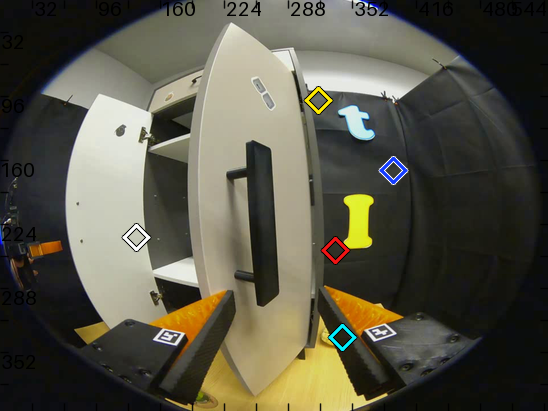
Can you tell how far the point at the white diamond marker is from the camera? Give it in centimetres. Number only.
40.8

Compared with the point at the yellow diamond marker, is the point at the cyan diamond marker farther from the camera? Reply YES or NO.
NO

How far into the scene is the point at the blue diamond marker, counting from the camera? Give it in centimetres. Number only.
89.7

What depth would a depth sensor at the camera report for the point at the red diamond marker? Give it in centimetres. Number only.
93.5

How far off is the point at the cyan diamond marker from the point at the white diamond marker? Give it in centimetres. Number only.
54.9

